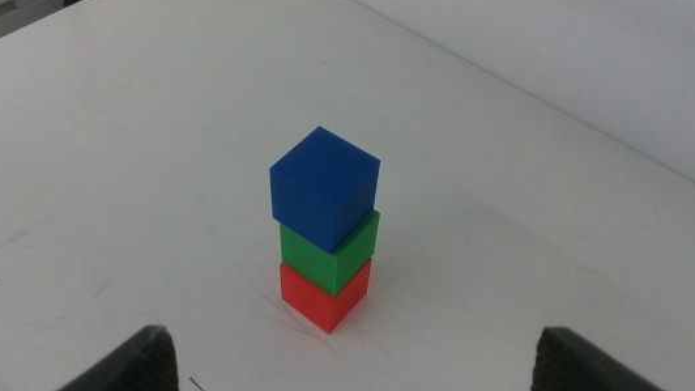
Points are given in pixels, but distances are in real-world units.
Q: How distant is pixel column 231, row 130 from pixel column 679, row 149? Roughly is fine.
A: 44 centimeters
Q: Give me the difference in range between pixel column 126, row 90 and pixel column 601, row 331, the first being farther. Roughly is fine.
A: 14 centimeters
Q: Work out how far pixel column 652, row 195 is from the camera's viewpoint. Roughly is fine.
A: 58 centimeters
